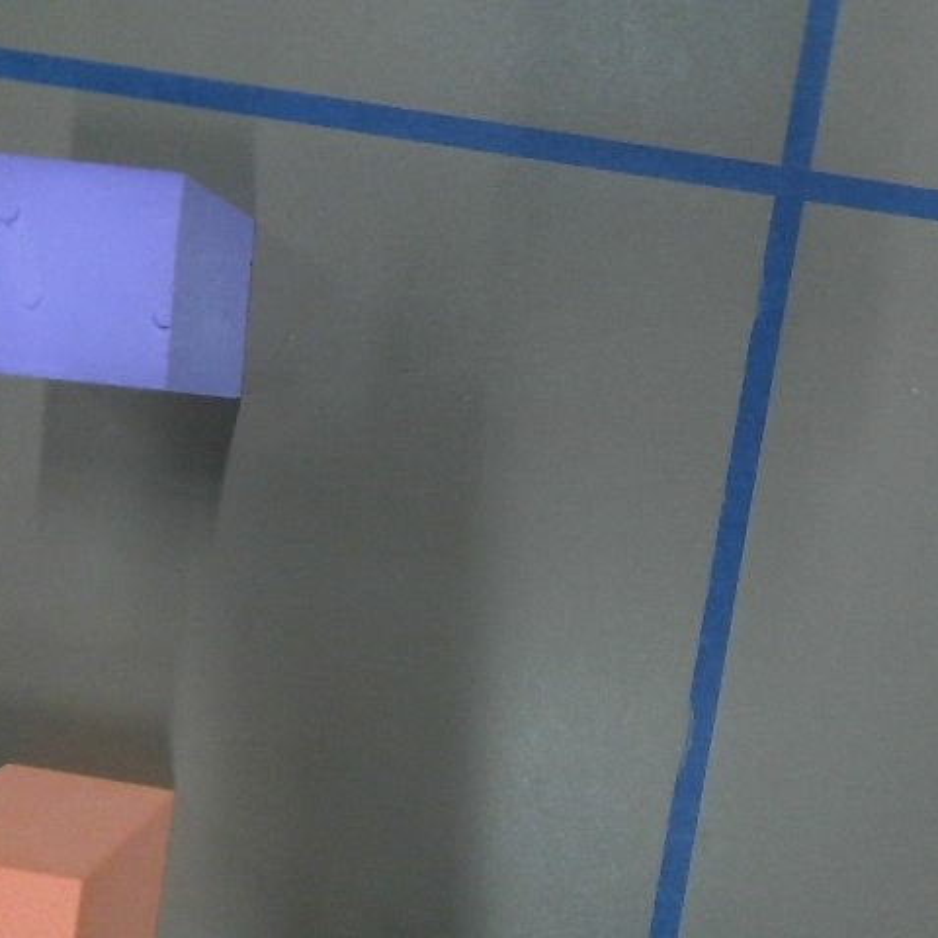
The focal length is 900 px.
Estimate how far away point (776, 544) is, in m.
0.33
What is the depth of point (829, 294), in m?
0.33
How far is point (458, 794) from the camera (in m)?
0.33
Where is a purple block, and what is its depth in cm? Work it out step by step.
Location: (104, 274)
Edges: (93, 381), (115, 167)
Apparent span = √((115 - 93)² + (381 - 167)²) = 215 px
Actual span ≈ 6.0 cm
Distance = focal length × actual span / apparent span = 900 × 6.0 / 215 = 25.1 cm
